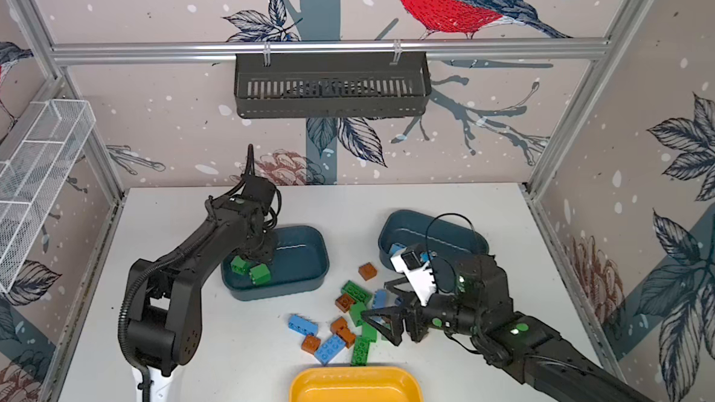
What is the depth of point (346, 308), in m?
0.981
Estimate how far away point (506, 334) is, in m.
0.598
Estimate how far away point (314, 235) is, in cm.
107.0
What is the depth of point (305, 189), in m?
1.267
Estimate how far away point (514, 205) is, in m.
1.231
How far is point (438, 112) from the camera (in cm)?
110.2
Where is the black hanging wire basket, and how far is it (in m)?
(275, 85), 1.101 m
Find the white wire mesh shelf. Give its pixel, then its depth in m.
(29, 177), 0.841 m
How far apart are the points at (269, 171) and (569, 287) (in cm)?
82.2
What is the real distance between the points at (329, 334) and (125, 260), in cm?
54.5
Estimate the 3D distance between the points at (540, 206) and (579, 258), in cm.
22.7
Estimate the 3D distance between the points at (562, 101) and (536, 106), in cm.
5.9
